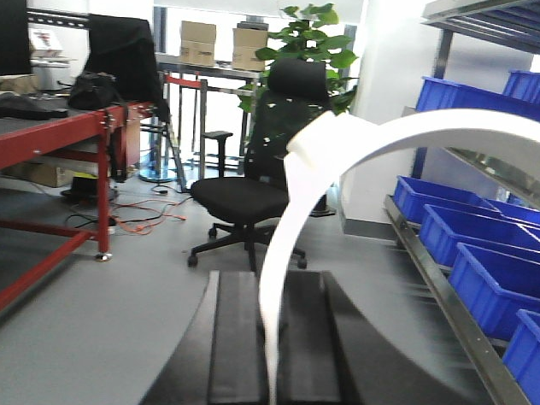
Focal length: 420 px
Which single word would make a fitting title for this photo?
Workshop
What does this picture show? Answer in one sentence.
A white curved object is in the foreground near dark gripper fingers, with a black office chair, a red-framed workbench and shelves of blue bins behind it.
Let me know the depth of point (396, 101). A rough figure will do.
2.6 m.
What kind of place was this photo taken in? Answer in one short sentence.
It is an indoor workspace with a grey floor.
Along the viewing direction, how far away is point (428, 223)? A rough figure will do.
1.9 m.
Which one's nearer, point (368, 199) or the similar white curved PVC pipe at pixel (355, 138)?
The similar white curved PVC pipe at pixel (355, 138).
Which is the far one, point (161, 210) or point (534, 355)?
Point (161, 210).
